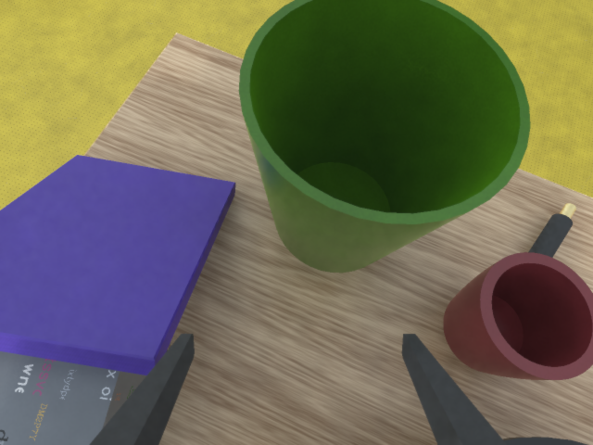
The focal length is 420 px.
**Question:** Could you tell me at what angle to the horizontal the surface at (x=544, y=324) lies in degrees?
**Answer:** ~84 deg.

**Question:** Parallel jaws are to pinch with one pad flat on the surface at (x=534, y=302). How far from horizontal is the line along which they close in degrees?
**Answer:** ~6 deg.

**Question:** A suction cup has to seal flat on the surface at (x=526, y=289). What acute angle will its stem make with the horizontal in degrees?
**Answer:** ~6 deg.

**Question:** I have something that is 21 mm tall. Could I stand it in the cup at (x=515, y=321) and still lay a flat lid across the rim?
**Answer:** Yes.

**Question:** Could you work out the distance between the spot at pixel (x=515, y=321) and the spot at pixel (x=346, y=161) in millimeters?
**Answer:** ~107 mm.

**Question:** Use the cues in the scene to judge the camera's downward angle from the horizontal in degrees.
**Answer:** ~67 deg.

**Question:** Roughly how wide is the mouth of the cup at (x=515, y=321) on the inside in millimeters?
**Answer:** ~37 mm.

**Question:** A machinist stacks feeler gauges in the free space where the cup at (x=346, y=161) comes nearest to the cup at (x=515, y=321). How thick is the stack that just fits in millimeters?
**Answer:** ~27 mm.

